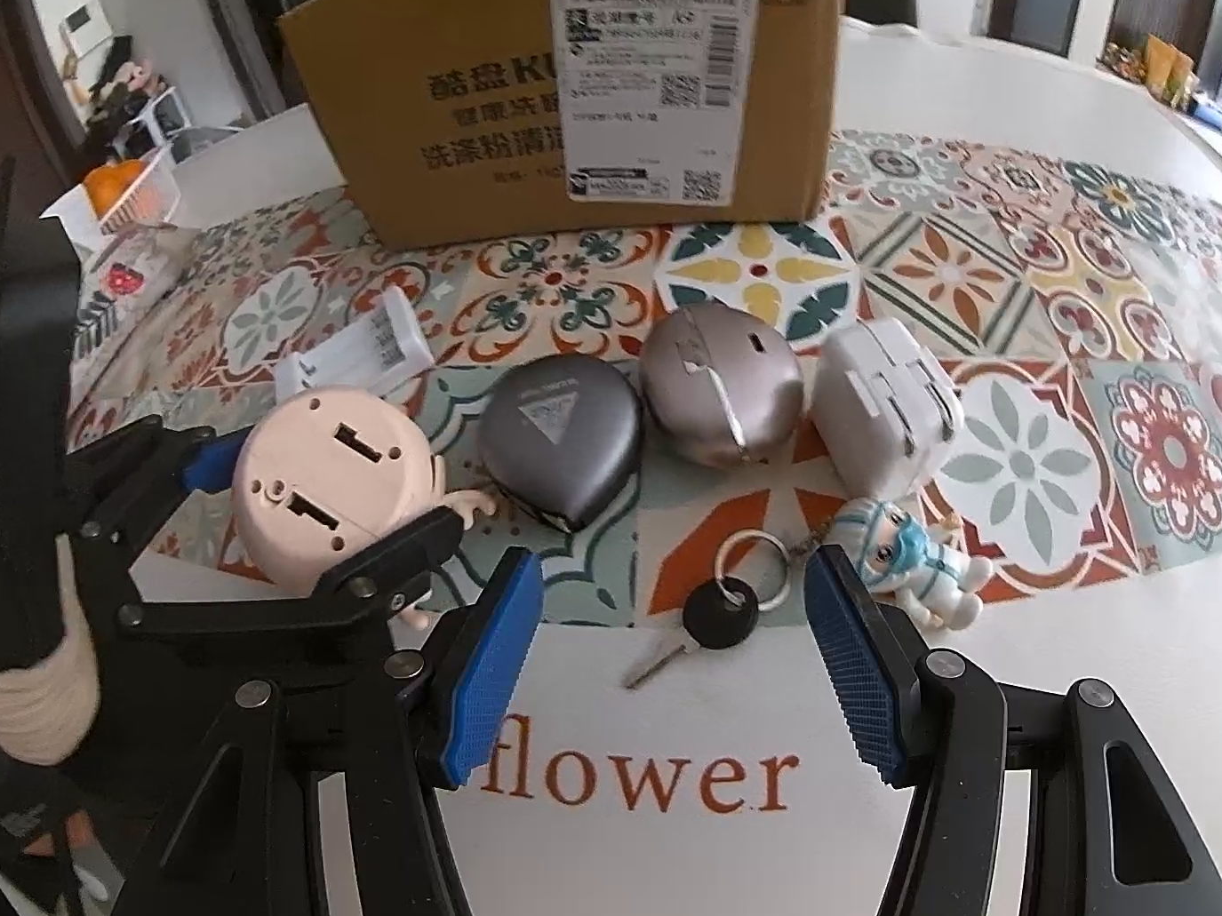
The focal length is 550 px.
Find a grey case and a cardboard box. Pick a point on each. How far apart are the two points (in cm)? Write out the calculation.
Grey case: at (558, 432), depth ≈ 16.1 cm
Cardboard box: at (425, 63), depth ≈ 17.1 cm
Gap in the image plane ≈ 16.2 cm
Depth gap = 17.1 - 16.1 = 1.0 cm
Straight-line distance = sqrt(gap in the image plane^2 + depth gap^2) = sqrt(16.2^2 + 1.0^2) = 16.2 cm
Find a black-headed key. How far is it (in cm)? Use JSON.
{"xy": [721, 617], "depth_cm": 14.8}
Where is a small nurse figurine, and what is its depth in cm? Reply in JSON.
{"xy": [933, 580], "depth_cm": 13.5}
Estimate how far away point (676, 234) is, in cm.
25.1
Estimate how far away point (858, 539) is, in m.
0.137
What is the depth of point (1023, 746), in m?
0.061
